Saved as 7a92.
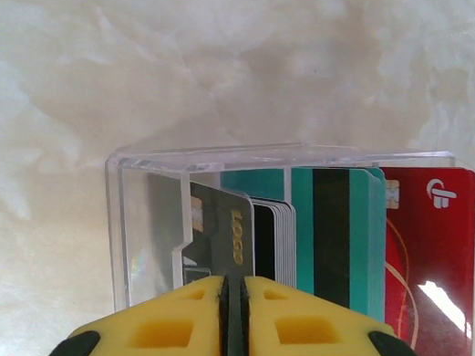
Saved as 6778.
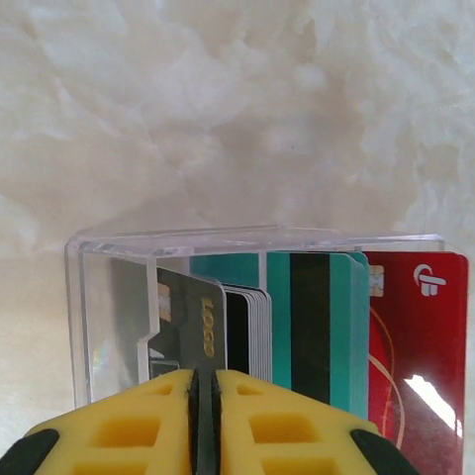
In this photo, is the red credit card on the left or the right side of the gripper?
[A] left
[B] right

[B] right

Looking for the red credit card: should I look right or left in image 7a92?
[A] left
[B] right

[B] right

